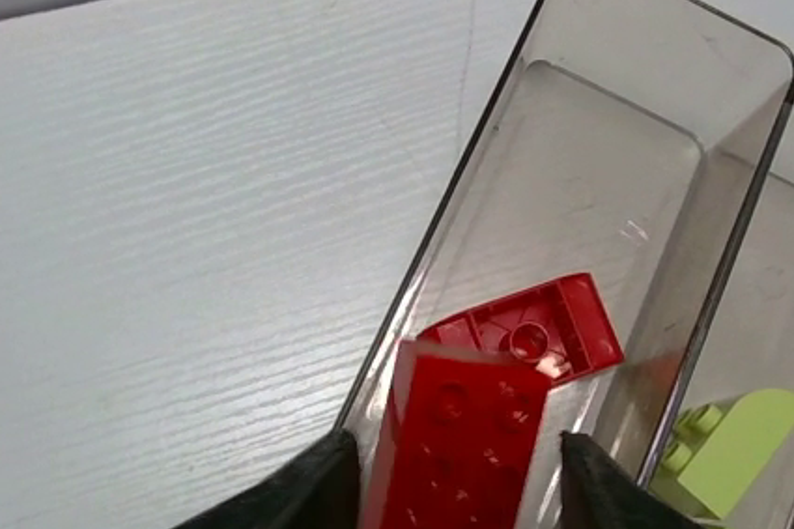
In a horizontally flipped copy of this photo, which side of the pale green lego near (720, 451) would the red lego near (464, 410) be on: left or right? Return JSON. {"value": "right"}
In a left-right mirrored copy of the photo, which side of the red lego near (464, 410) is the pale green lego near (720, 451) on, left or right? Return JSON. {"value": "left"}
